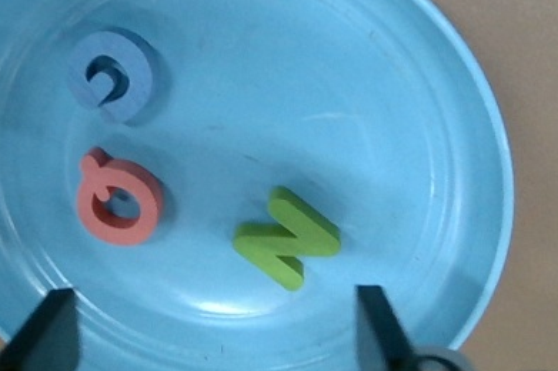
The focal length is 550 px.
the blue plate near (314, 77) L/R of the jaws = right
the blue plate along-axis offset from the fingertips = 3.1 centimeters
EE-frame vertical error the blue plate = up 6.6 centimeters
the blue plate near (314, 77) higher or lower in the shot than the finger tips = higher
